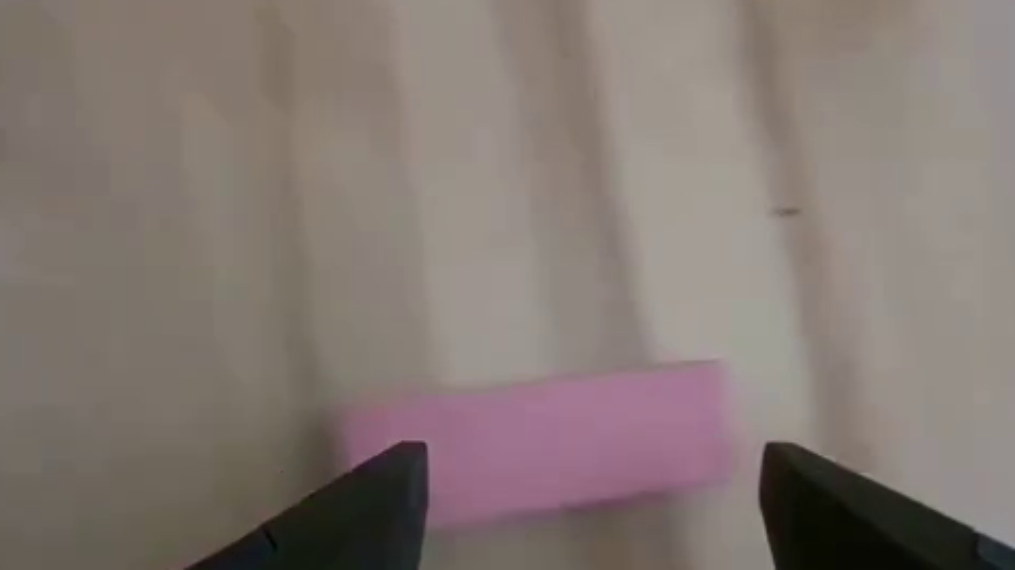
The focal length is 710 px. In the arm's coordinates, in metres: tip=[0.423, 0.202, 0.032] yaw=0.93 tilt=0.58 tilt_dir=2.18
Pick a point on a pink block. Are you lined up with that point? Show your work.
Pink block: at (536, 450)
Spot straight below the gripper: (552, 470)
Offset right in the picture ≈ -0.003 m
Offset up in the picture ≈ 0.004 m
Picture right, in the arm's axes = (cos(yaw), sin(yaw)) = (cos(0.93), sin(0.93)) = (0.598, 0.802)
Picture up, in the arm's axes = (-sin(yaw), cos(yaw)) = (-0.802, 0.598)
Move = offset right · picture right + offset up · picture up = -0.003 · (0.598, 0.802) + 0.004 · (-0.802, 0.598) = (-0.005, 0.000) m
New position = tip + move = (0.423, 0.202) + (-0.005, 0.000) = (0.418, 0.202) m
Distance to move = √((-0.005)² + 0.000²) = 0.005 m
Lined up (within 0.02 m)? 0.005 < 0.02, so yes
